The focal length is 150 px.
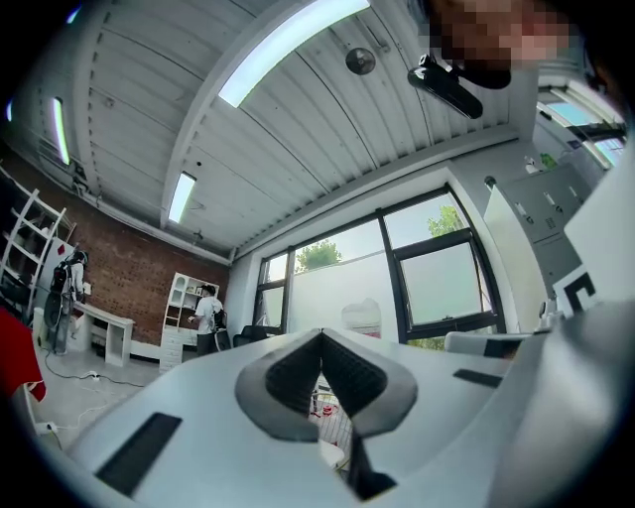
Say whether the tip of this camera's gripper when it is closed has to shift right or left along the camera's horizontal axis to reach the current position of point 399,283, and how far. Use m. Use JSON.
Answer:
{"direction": "right", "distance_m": 0.772}

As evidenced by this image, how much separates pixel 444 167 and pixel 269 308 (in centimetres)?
317.5

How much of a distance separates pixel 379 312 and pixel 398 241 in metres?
0.938

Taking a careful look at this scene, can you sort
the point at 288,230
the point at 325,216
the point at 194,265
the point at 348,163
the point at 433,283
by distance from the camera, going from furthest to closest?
the point at 194,265, the point at 288,230, the point at 325,216, the point at 348,163, the point at 433,283

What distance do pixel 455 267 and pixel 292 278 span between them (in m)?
2.121

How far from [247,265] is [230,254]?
2.269 feet

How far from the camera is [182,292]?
2.220 m

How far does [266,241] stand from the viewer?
261.0 cm

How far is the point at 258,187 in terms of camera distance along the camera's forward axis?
1765 mm

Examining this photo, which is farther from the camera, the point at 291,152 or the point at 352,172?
the point at 352,172

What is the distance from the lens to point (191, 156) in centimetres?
124.3

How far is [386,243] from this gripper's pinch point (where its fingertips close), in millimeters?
1598

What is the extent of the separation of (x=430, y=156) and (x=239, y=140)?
1.943m

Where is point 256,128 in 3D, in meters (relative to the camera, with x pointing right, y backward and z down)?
(-0.574, -1.112, -1.200)

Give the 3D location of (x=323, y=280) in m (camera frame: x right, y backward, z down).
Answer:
(0.091, -1.989, 0.342)

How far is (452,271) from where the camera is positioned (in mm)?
1117

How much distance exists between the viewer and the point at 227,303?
9.527ft

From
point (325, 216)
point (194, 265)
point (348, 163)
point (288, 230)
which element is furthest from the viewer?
point (194, 265)

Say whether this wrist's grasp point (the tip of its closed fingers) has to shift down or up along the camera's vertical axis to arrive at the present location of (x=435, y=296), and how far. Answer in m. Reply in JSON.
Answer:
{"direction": "down", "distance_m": 0.332}

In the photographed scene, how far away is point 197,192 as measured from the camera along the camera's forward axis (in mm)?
1741

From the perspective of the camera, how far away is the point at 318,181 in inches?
67.33

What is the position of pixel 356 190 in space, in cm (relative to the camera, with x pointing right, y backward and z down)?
(45.7, -162.8, -74.2)

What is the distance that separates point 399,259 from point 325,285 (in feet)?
3.156

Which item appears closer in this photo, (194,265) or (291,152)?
(291,152)

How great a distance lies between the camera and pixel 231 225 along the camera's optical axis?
2.479 meters

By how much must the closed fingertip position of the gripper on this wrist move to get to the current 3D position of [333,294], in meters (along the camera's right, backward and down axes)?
(0.200, -1.717, 0.438)

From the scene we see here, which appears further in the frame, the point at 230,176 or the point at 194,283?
the point at 194,283
